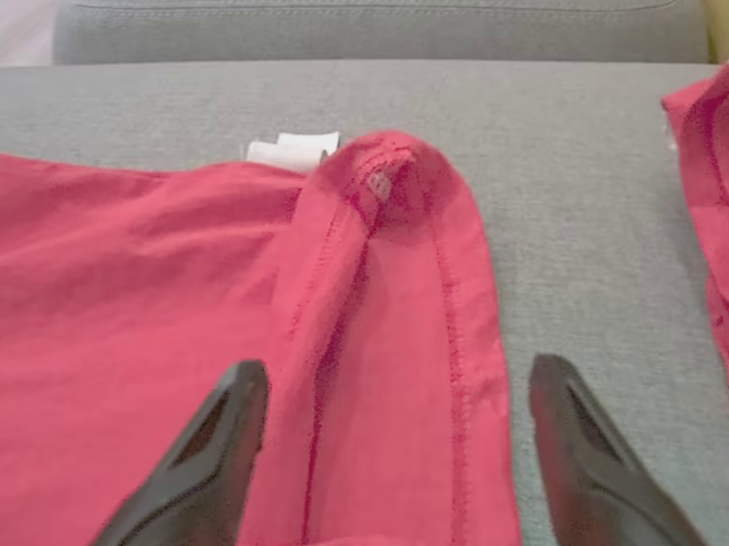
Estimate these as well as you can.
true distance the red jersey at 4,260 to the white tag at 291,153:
9.6 centimeters
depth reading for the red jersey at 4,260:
20.0 centimeters
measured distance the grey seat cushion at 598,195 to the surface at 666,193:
2.6 centimeters
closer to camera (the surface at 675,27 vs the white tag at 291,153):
the white tag at 291,153
